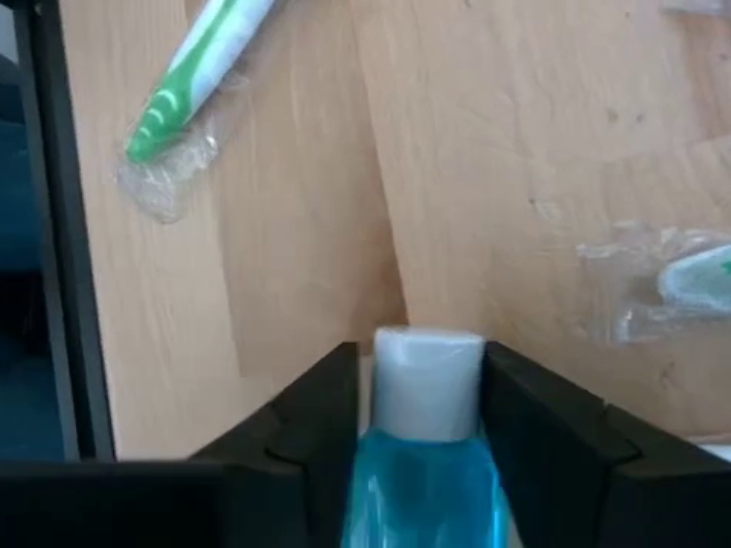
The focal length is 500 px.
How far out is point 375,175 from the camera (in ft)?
0.328

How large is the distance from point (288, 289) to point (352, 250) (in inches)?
0.65

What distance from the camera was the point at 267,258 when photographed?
107 millimetres

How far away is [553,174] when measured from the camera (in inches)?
3.55

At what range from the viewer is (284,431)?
65 mm

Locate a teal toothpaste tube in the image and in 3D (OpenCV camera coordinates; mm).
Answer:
[422, 443], at (10, 30, 86)

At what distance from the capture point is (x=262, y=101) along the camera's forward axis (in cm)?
10.8

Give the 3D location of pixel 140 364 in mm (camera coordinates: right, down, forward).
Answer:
(-53, 21, 116)

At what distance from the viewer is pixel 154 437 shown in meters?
0.115

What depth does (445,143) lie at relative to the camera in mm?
96

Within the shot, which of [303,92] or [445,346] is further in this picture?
[303,92]

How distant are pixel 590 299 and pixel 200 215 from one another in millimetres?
84

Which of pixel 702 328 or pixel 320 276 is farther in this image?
pixel 320 276

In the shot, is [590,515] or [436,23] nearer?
[590,515]

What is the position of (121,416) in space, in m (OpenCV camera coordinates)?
(-0.059, 0.034, 0.118)

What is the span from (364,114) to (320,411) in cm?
6.0

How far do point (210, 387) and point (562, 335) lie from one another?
75 mm

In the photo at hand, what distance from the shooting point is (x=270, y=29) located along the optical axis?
0.108 metres
